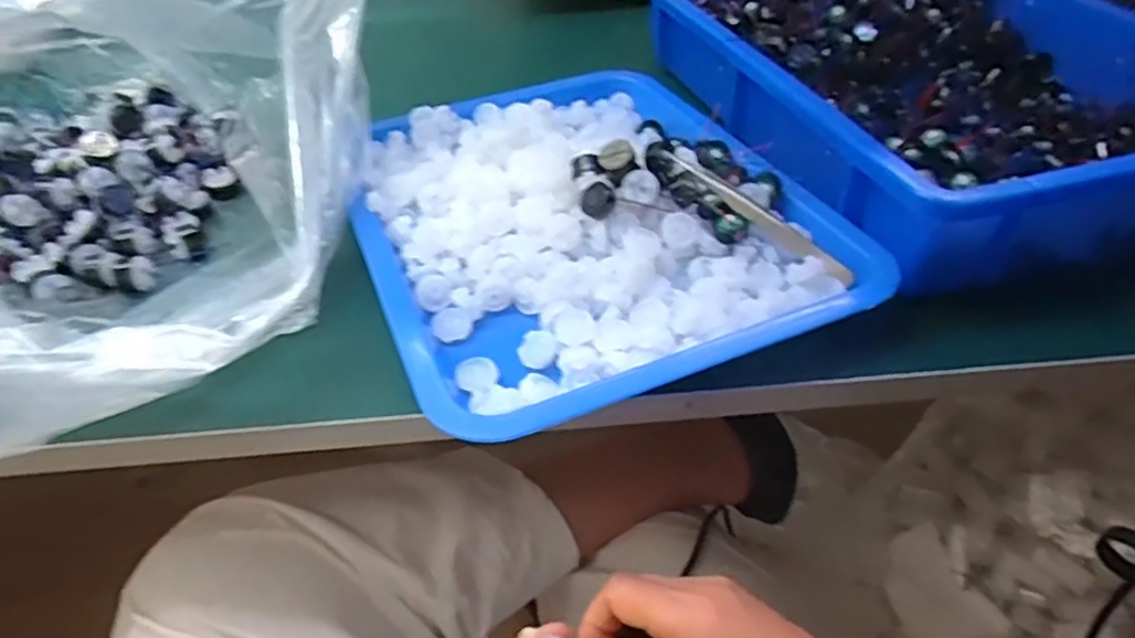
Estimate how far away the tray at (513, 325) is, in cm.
43.8
